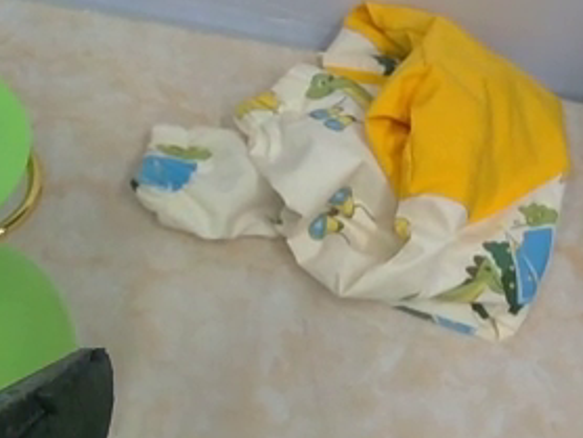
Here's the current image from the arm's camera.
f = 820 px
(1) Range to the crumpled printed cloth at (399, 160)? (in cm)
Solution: Its depth is about 53.1 centimeters.
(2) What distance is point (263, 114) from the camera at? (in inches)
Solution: 22.3 inches, roughly.
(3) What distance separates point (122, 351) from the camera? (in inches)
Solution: 19.9 inches from the camera.
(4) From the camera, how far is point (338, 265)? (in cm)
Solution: I'd say 53.1 centimeters.
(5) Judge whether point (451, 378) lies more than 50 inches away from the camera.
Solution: no
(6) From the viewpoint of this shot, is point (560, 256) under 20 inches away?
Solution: no
